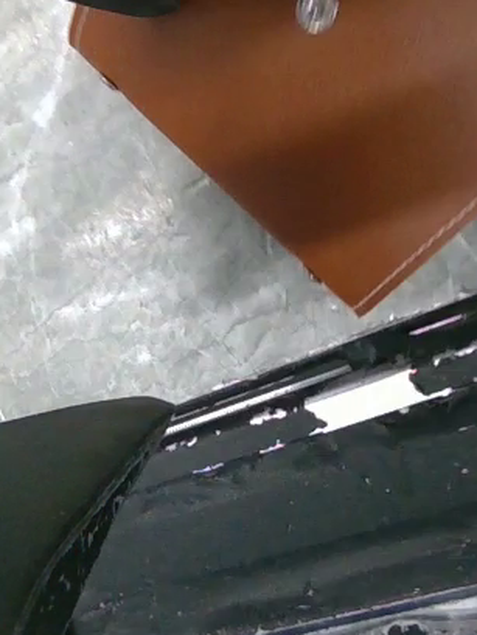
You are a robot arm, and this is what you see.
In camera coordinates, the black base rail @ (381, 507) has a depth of 19 centimeters.
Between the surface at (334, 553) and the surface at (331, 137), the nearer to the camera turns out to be the surface at (331, 137).
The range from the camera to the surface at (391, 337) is 18 centimeters.
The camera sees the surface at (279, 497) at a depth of 20 centimeters.
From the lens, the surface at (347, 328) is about 18 centimeters away.
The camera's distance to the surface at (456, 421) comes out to 18 centimeters.
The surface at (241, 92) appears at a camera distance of 14 centimeters.
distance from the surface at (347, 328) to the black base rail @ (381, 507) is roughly 5 centimeters
